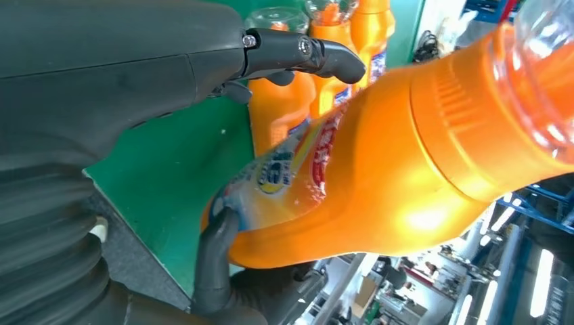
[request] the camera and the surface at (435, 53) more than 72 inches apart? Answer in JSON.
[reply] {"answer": false}
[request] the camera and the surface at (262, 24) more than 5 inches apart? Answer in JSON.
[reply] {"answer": true}
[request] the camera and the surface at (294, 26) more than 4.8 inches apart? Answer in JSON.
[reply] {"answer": true}
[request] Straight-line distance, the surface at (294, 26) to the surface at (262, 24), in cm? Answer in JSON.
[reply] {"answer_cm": 3}
